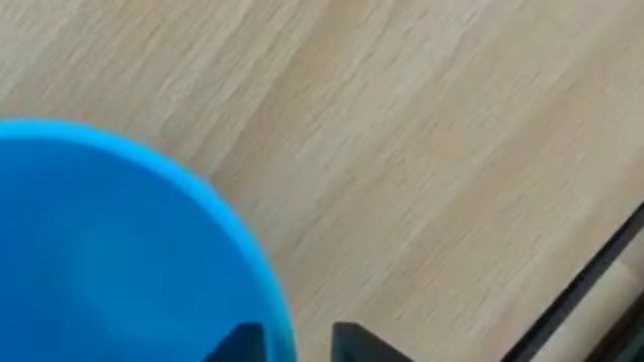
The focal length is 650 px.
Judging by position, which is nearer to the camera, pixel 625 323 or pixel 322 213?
pixel 322 213

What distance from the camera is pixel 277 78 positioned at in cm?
19.4

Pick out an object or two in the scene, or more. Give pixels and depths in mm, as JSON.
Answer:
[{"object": "shelf", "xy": [450, 112], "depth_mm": 203}]

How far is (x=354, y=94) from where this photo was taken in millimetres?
198

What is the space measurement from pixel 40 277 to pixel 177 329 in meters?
0.04

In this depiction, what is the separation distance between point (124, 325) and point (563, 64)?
5.93 inches

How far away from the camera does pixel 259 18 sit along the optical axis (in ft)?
0.63

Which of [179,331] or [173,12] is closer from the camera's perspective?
[179,331]

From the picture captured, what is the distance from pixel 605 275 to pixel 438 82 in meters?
0.22

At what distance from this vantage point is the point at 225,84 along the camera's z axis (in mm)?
191

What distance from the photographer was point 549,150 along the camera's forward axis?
8.19 inches

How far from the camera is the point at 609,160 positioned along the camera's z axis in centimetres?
21.1

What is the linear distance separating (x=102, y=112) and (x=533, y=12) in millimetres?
132

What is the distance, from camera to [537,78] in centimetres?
20.7

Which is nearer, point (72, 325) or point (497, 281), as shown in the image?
point (72, 325)

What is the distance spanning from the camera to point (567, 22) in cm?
20.8

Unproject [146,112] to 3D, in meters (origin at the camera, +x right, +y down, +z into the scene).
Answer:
(-0.052, -0.020, 0.186)

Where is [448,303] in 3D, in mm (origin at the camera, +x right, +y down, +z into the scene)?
(39, 39, 205)
